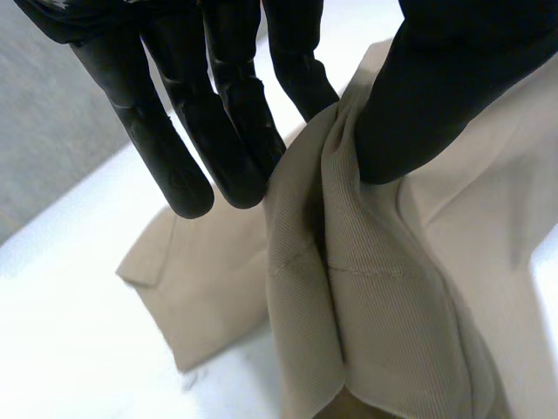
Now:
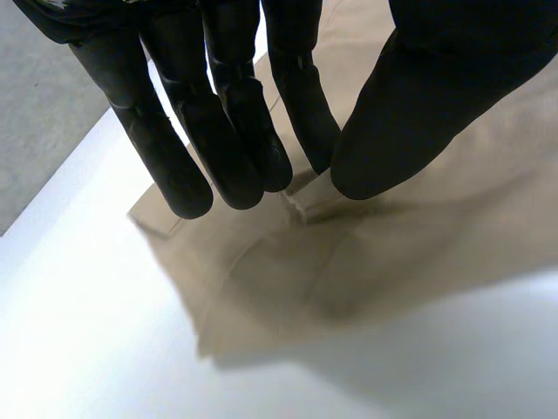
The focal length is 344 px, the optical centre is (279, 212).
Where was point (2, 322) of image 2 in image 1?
[106, 220]
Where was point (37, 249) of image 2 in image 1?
[129, 182]
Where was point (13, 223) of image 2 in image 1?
[112, 158]
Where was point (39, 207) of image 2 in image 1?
[132, 153]
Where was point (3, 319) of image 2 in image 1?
[106, 218]
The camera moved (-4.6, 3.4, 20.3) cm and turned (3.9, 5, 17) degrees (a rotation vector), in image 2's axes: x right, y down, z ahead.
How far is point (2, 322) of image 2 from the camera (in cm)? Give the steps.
In image 1: (106, 220)
Lens distortion: small
Without the rotation = (106, 220) rotated by (-3.9, -5, -17) degrees = (79, 302)
Shift in x = 79 - 2 = 77 px
Pixels from centre = 79 - 279 = -200 px
Depth = (focal length · move right - pixels from centre · move ahead) / shift = (344 · (-4.6) - (-200) · 20.3) / 77 = (-1582.4 - (-4060)) / 77 = 2477.6 / 77 = 32.2 cm
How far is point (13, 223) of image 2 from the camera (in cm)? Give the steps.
In image 1: (112, 158)
Lens distortion: small
Without the rotation = (112, 158) rotated by (-3.9, -5, -17) degrees = (69, 237)
Shift in x = 69 - 13 = 56 px
Pixels from centre = 69 - 279 = -210 px
Depth = (focal length · move right - pixels from centre · move ahead) / shift = (344 · (-4.6) - (-210) · 20.3) / 56 = (-1582.4 - (-4263)) / 56 = 2680.6 / 56 = 47.9 cm
